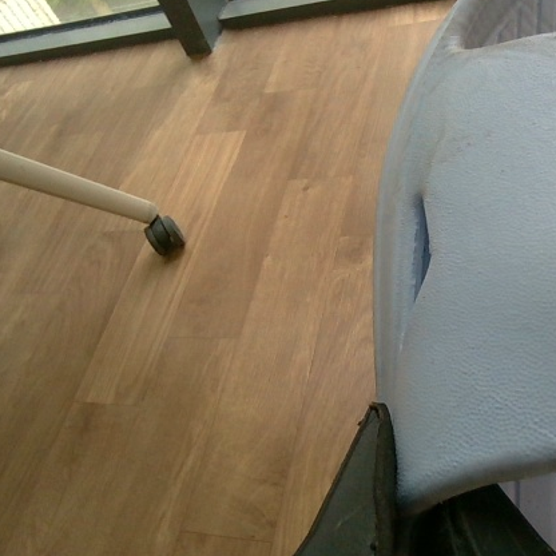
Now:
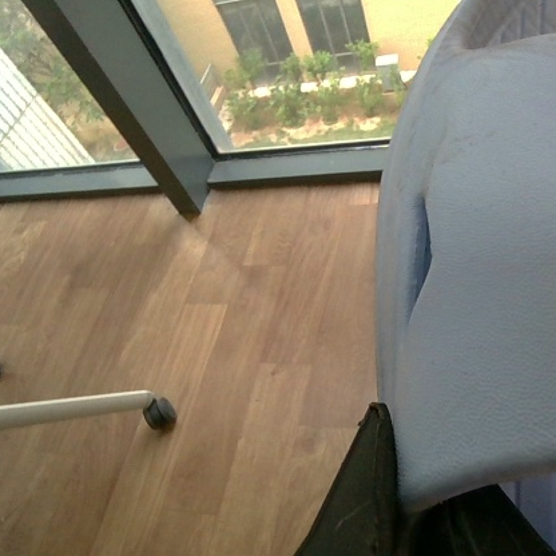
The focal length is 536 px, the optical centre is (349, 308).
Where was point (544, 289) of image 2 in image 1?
moved
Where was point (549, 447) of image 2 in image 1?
on the gripper
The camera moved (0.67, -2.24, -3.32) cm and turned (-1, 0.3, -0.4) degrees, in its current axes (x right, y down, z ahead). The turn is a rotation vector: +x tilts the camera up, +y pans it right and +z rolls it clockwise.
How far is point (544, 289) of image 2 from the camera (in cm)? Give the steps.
In image 1: it moved, so can't triangulate
Estimated depth ~ 7.1 cm
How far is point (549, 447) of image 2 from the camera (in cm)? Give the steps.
In image 1: it moves with the camera, so can't triangulate
Estimated depth ~ 6.4 cm
